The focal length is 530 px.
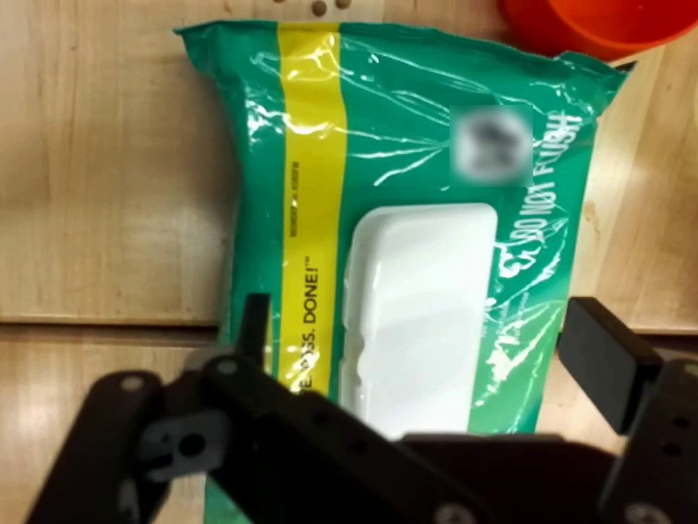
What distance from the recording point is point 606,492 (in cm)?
8.0

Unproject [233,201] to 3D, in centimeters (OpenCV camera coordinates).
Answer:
(-5.2, -2.7, 23.5)

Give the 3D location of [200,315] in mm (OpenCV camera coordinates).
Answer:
(-70, 25, 249)

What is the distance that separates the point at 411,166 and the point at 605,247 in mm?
137

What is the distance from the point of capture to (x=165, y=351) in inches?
9.91

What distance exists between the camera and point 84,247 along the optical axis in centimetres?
22.8

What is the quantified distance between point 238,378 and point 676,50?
25.2 cm

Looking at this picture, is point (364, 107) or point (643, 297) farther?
point (643, 297)

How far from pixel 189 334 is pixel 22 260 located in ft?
0.260

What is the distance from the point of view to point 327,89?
0.596 ft

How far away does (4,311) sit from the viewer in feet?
0.756

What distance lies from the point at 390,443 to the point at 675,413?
5.3 centimetres

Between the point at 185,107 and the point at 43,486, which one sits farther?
the point at 185,107

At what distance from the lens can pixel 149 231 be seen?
232 millimetres

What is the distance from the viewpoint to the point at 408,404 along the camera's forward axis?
0.224m

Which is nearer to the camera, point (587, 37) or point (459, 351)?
point (587, 37)

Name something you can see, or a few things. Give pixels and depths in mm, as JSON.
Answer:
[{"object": "wooden table", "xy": [40, 183], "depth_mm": 216}, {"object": "soft green-and-yellow wipes pack", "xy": [399, 183], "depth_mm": 199}, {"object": "closed white plastic lid", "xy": [421, 314], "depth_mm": 211}]

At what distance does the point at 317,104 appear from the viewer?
0.181 m
